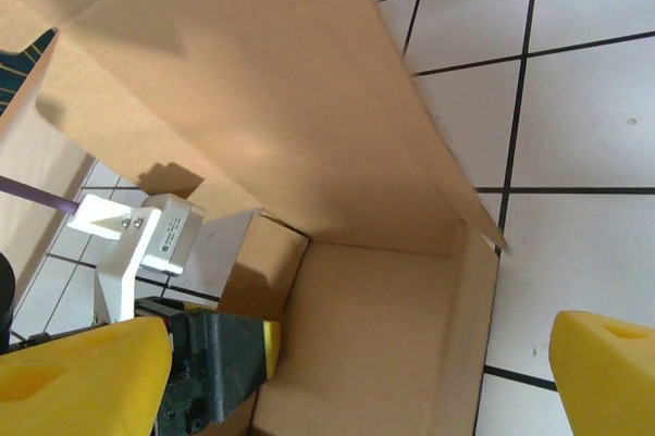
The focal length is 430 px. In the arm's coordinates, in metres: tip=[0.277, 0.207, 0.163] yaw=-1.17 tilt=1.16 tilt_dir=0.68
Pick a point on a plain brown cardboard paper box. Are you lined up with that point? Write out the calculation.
Plain brown cardboard paper box: pixel (225, 69)
Going straight down, the gripper lands at: (536, 411)
Error right in the picture ≈ -0.053 m
Error up in the picture ≈ 0.111 m
Picture right, in the arm's axes = (cos(yaw), sin(yaw)) = (cos(-1.17), sin(-1.17)) = (0.390, -0.921)
Picture up, in the arm's axes = (-sin(yaw), cos(yaw)) = (0.921, 0.390)
Move = error right · picture right + error up · picture up = -0.053 · (0.390, -0.921) + 0.111 · (0.921, 0.390) = (0.082, 0.092) m
Goal = tip + move = (0.277, 0.207) + (0.082, 0.092) = (0.359, 0.299) m
Distance to move = √(0.082² + 0.092²) = 0.123 m
Lined up (within 0.02 m)? 0.123 ≥ 0.02, so no
